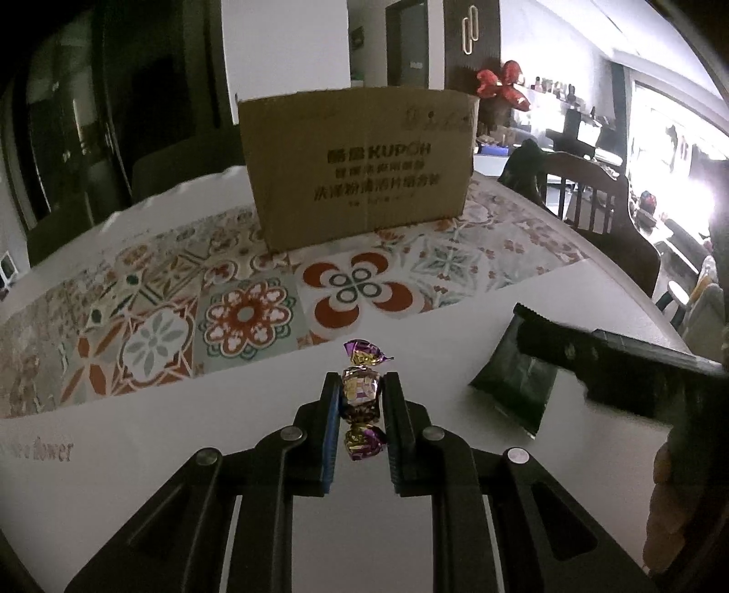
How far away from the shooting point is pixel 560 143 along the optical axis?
7.752 ft

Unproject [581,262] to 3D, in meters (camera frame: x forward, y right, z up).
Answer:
(0.249, 0.255, 0.056)

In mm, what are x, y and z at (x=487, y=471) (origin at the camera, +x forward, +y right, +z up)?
(66, 36, -47)

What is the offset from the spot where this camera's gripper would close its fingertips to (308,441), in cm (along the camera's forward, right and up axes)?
(-5.3, -1.6, -0.5)

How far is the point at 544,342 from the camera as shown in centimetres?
10.0

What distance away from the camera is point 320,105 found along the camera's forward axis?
6.91 inches

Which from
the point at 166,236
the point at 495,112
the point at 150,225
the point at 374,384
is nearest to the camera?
the point at 374,384

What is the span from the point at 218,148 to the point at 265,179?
1.759ft

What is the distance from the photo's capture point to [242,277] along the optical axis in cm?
24.1

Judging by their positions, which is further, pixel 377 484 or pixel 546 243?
pixel 546 243

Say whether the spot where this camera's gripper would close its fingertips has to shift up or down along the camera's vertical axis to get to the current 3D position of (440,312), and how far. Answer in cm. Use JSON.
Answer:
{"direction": "up", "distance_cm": 3.3}

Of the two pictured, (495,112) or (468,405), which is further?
(495,112)

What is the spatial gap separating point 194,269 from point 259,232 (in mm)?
86

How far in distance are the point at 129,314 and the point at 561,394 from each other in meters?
0.377

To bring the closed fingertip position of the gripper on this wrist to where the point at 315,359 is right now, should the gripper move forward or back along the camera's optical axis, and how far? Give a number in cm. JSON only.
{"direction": "forward", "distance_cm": 4.5}

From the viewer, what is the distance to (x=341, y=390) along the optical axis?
109 mm

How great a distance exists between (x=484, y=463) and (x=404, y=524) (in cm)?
6.8

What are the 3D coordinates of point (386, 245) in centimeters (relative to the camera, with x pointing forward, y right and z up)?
(26.7, 2.4, 6.3)

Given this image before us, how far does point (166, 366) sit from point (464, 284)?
0.810 ft

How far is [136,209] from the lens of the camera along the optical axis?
462 mm

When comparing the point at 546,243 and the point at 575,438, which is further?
the point at 546,243

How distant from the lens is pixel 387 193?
0.838 feet

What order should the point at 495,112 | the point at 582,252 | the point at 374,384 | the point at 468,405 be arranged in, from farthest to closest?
1. the point at 495,112
2. the point at 582,252
3. the point at 468,405
4. the point at 374,384

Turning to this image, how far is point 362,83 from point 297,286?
13.698 feet

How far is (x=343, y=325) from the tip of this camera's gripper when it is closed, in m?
0.069

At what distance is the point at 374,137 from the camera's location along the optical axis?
21.0 centimetres

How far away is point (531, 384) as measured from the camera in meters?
0.141
